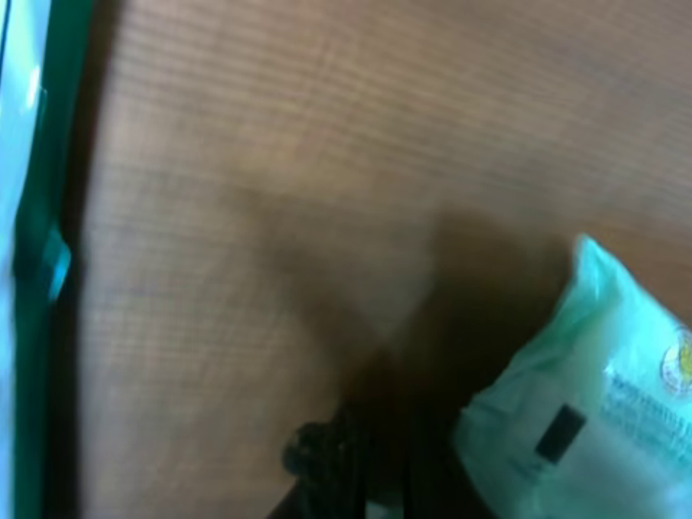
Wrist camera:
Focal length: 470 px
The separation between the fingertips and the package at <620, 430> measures 4.7 cm.
